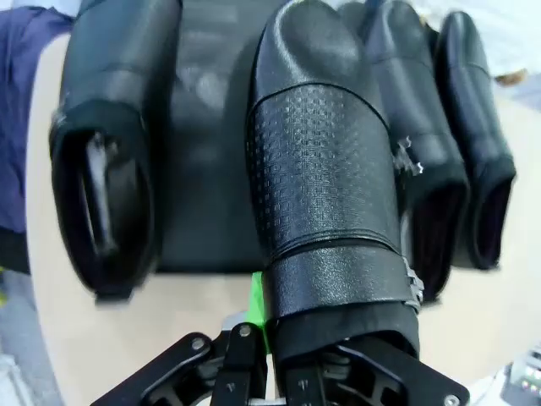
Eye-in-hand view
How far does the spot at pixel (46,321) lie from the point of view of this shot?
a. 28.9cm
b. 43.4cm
a.
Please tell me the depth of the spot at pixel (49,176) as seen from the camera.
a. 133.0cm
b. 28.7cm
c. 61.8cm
b.
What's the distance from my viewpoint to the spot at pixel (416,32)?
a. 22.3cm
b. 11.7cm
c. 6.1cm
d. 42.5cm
a.
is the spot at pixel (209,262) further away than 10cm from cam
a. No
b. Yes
b.
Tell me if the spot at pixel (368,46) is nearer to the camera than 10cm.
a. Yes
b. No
b.
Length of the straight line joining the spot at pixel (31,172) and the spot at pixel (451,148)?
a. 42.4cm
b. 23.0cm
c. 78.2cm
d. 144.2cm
a.
